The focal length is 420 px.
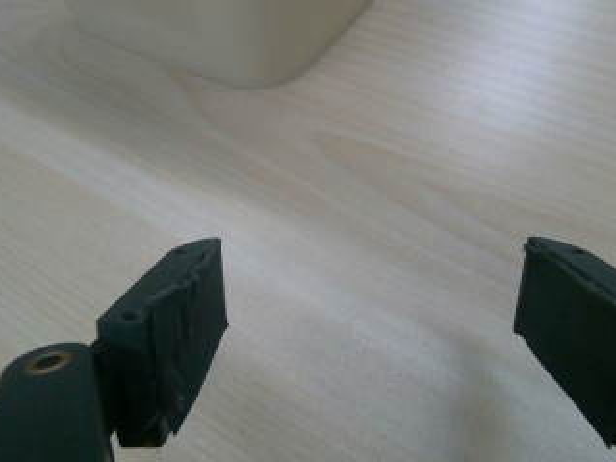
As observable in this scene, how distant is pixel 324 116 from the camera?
17.7 centimetres

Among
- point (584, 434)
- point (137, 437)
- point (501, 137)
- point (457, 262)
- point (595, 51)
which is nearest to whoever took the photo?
point (137, 437)

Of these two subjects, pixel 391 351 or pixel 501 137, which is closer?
pixel 391 351

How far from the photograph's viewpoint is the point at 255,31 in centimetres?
16.5

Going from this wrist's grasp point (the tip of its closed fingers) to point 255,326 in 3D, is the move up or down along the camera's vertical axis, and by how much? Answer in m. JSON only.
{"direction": "down", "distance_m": 0.023}

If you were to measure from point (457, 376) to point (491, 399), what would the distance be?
0.035ft

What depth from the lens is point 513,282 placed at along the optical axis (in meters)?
0.130

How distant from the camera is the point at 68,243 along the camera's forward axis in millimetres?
153

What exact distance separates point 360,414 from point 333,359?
17mm

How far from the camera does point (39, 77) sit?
0.206 m

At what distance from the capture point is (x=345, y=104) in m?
0.179

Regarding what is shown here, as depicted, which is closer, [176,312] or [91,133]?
[176,312]

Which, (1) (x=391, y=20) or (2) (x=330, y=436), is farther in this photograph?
(1) (x=391, y=20)

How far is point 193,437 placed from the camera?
11.6cm

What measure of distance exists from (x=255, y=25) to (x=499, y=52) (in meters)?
0.113

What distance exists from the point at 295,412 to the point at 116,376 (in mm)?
64

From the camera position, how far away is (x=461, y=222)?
14.4cm

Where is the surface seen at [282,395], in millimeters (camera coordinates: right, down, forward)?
(-7, 47, 119)

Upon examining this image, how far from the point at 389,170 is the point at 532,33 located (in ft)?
0.370

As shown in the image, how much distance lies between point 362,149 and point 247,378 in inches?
3.74

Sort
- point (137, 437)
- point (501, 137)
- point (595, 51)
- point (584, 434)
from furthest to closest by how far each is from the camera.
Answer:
point (595, 51) > point (501, 137) > point (584, 434) > point (137, 437)

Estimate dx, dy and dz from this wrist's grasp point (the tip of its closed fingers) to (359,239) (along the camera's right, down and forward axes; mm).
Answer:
(2, -4, 32)

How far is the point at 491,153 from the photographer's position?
159 mm

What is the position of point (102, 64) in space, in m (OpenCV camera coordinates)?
(-0.099, -0.081, 0.207)

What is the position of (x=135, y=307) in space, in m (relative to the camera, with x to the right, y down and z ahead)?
(-0.027, 0.012, 0.067)

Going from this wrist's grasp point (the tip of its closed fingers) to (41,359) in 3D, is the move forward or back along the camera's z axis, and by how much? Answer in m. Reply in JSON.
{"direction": "back", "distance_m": 0.049}

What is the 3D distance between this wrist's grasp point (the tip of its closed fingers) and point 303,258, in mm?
34
